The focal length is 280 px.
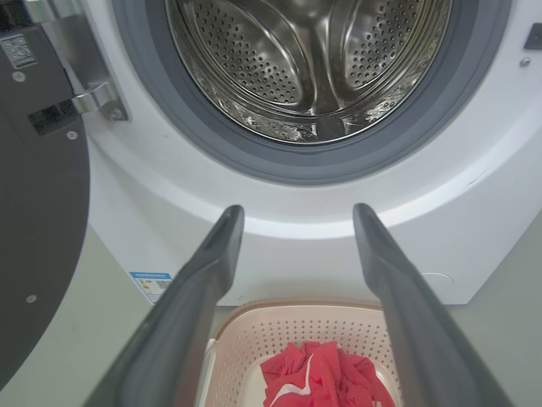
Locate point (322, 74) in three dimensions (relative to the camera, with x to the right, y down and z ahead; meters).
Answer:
(0.117, -0.296, 0.622)

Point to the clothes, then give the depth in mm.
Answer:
(322, 376), 350 mm

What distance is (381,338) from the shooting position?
41.8 cm

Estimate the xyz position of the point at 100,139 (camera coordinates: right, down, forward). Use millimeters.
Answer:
(-185, -70, 321)

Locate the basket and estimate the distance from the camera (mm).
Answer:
[294,334], 458 mm

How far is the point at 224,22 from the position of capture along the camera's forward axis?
58.7 centimetres

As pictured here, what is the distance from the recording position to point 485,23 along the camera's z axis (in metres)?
0.208

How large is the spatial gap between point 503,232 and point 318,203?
0.863 ft

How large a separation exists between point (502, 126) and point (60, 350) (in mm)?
794

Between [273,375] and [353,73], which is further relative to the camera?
[353,73]

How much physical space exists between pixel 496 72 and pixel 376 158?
0.142m

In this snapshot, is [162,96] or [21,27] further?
[162,96]

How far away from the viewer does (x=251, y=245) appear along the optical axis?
411 millimetres

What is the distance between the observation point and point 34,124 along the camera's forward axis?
0.780ft

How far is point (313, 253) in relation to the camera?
1.352 ft

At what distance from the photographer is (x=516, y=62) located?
0.225 m

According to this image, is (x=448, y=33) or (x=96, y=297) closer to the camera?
(x=448, y=33)

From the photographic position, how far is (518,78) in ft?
0.767

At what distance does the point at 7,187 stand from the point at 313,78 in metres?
0.571
